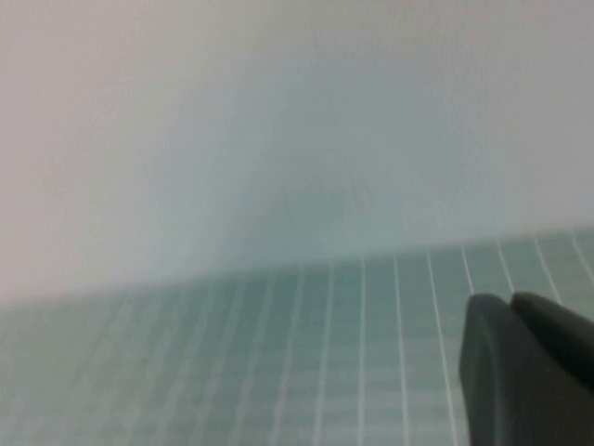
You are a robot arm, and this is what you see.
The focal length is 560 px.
Q: What's the z-distance of point <468, 92> from the camera in millimetres? Answer in JSON.
A: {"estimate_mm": 663}
Q: Does the camera see point <66, 94> from a shorter distance than point <478, 334>? Answer in JSON.
A: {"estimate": false}
Q: What's the z-distance of point <202, 166> from the camera in millimetres? Answer in JSON.
A: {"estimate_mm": 772}
